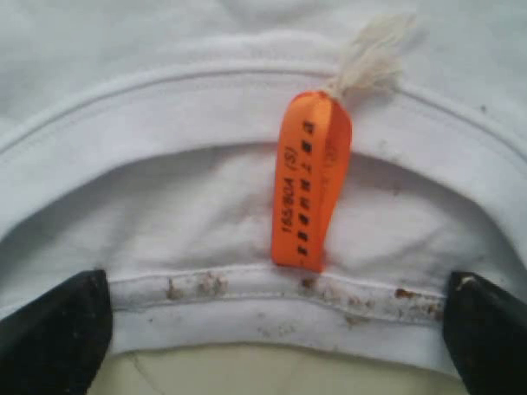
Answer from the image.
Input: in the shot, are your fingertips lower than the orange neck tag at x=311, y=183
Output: Yes
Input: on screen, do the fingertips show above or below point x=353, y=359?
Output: Above
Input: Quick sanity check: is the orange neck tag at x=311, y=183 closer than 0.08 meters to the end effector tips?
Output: Yes
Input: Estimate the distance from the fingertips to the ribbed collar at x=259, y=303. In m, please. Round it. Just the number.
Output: 0.01
